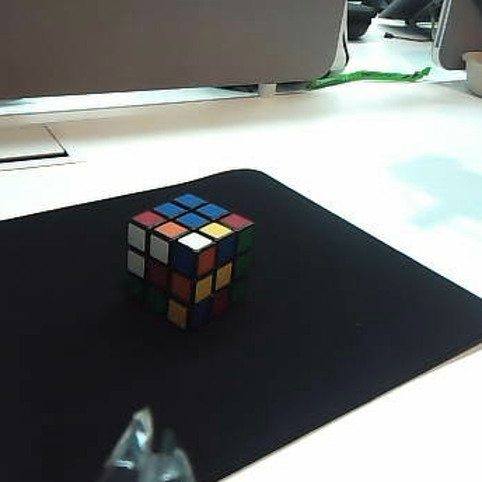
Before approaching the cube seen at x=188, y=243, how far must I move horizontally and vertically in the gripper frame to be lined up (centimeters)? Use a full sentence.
Move the gripper 0.6 centimetres to the left and 12.1 centimetres down.
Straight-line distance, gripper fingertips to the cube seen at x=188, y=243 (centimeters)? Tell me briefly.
Around 27.4 centimetres, I'd say.
